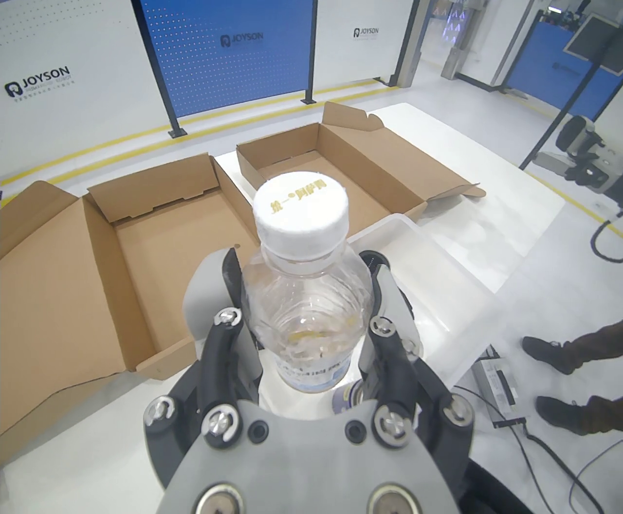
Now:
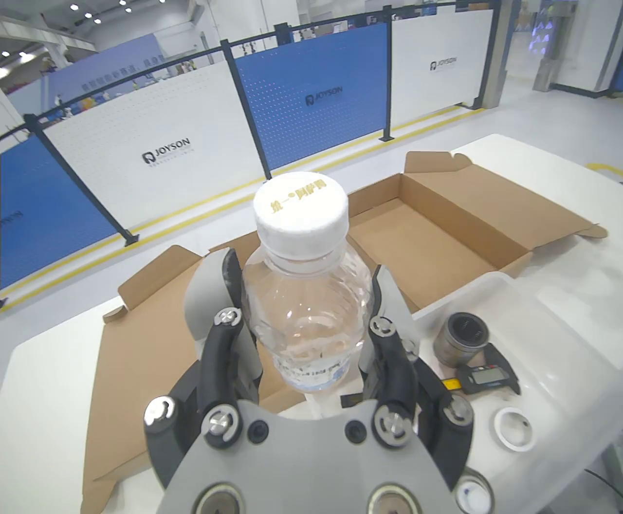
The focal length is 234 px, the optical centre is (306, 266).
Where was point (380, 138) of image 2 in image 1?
[302, 100]
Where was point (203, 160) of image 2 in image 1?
[88, 96]
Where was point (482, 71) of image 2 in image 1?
[400, 49]
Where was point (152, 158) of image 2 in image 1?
[17, 91]
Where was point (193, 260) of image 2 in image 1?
[67, 201]
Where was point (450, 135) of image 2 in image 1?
[367, 105]
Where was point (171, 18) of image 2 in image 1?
out of view
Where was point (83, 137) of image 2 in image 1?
out of view
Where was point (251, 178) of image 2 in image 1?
[153, 126]
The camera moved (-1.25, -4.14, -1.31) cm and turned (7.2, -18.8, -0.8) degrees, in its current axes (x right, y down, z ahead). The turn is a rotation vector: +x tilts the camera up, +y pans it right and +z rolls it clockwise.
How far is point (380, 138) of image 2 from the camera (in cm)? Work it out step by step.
In image 1: (302, 100)
Lens distortion: small
Corrected for the turn = (302, 100) rotated by (-7.2, 18.8, 0.8) degrees = (381, 135)
Disparity in y = 135 − 138 = -3 px, too small to triangulate
Depth ≈ 265.9 cm
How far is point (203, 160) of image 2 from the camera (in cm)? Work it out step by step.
In image 1: (88, 96)
Lens distortion: too large to triangulate
Depth ≈ 208.5 cm
